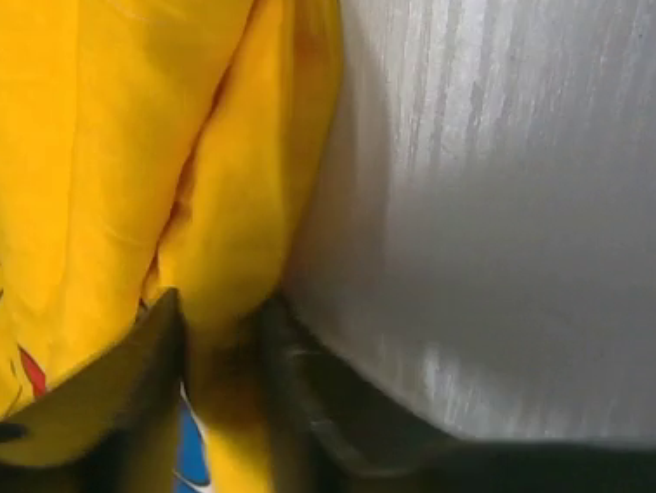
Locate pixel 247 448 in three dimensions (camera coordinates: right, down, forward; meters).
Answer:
(-0.018, 0.045, 0.152)

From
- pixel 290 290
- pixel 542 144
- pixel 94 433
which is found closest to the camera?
pixel 94 433

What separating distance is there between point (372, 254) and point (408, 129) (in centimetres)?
2.6

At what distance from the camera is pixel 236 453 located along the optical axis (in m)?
0.153

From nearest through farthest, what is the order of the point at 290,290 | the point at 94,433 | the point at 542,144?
the point at 94,433 < the point at 542,144 < the point at 290,290

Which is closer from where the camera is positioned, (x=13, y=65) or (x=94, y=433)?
(x=94, y=433)

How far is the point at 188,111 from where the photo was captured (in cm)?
11.5

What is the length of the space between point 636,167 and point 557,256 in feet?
0.056

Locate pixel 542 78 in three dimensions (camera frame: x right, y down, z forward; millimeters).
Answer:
(27, -21, 89)

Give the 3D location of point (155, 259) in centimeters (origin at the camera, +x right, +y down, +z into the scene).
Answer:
(-3.7, 0.3, 14.3)

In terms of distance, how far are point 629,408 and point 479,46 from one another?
5.4 centimetres

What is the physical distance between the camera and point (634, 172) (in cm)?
8.6

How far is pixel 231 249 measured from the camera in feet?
0.415

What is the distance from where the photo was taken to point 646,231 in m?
0.088

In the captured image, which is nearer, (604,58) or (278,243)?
(604,58)

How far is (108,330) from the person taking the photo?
0.157m

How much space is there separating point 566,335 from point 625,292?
0.48 inches

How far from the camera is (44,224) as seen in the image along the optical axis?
19.6 centimetres

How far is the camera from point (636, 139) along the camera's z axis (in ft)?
0.277

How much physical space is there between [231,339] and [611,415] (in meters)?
0.070

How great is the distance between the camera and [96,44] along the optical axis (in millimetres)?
115

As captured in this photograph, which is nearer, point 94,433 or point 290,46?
point 94,433

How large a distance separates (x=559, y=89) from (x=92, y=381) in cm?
7.2
